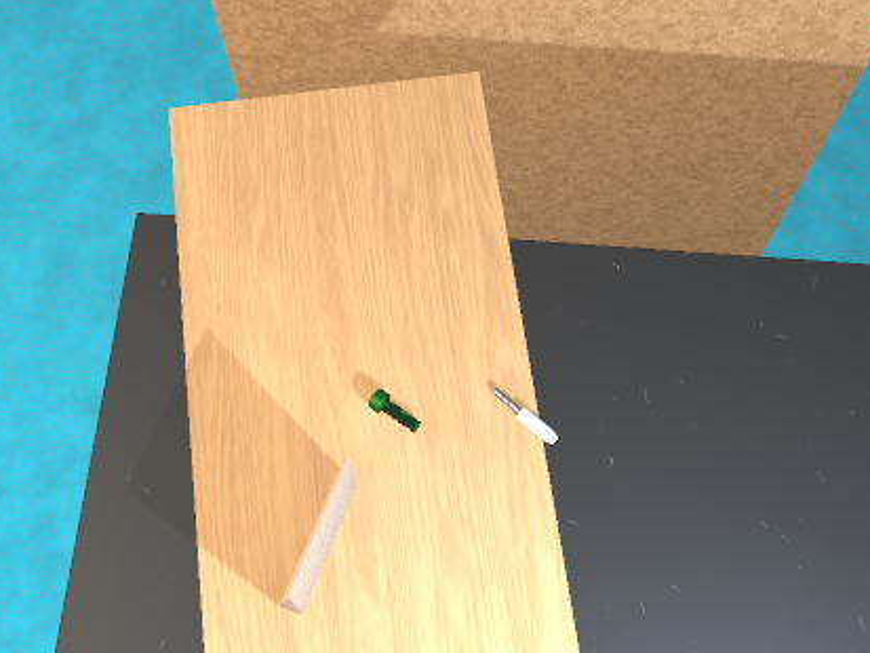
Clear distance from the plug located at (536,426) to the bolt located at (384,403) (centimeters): 6.6
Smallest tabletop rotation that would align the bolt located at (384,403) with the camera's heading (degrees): 53
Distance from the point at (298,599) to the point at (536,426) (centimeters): 24.1
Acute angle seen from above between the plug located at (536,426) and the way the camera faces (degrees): 47
